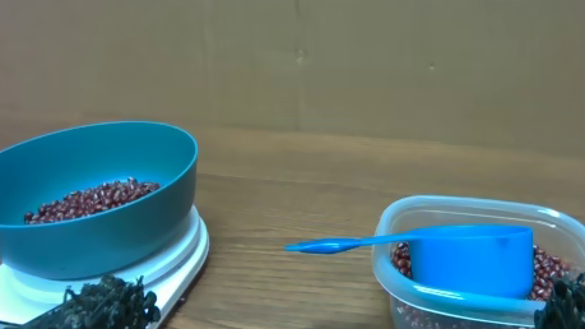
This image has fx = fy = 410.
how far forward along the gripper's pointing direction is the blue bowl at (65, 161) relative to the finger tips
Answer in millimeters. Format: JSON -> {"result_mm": 266}
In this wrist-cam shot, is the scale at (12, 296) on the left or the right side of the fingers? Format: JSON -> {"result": "left"}
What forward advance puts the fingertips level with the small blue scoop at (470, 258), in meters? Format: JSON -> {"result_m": 0.134}
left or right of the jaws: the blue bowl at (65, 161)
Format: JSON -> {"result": "left"}
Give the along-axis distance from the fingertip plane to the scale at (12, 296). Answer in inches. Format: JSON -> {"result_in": 6.2}
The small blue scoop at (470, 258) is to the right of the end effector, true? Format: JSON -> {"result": true}
